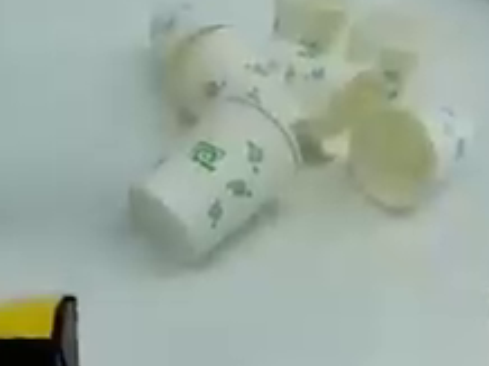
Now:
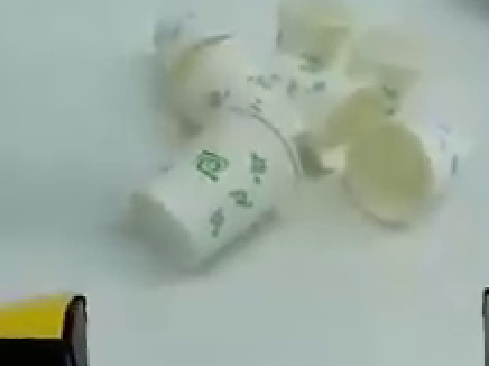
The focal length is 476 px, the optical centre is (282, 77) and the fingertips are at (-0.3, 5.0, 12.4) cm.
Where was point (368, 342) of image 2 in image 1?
[374, 332]
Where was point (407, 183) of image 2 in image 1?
[410, 167]
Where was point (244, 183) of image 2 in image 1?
[242, 173]
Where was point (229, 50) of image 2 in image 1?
[225, 39]
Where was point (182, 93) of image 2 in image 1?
[179, 84]
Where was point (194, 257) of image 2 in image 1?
[192, 250]
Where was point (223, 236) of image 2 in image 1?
[222, 229]
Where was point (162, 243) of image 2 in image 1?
[160, 237]
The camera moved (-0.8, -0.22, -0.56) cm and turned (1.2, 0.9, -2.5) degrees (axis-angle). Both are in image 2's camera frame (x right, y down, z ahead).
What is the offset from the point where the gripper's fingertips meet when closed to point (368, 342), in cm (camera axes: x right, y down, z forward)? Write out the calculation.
In image 1: (374, 332)
Lens distortion: too large to triangulate
Estimated depth ≈ 24.3 cm
Right of the camera ≈ 5.0 cm
Down from the camera ≈ 15.4 cm
From the fingertips = (right, down, depth) − fingertips = (5.0, 15.4, 24.3) − (-0.3, 5.0, 12.4) = (5.3, 10.4, 11.9) cm
Between the fingers? no
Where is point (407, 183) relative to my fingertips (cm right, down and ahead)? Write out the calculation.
In image 1: (410, 167)
Lens distortion: small
With the camera's turn undone = (410, 167) rotated by (-1.2, -0.9, 2.5) degrees = (398, 182)
Disparity in x = 398 − 407 = -9 px, too small to triangulate
Estimated depth ≈ 31.0 cm
Right of the camera ≈ 8.5 cm
Down from the camera ≈ 7.2 cm
From the fingertips = (right, down, depth) − fingertips = (8.5, 7.2, 31.0) − (-0.3, 5.0, 12.4) = (8.8, 2.2, 18.6) cm
Between the fingers? no
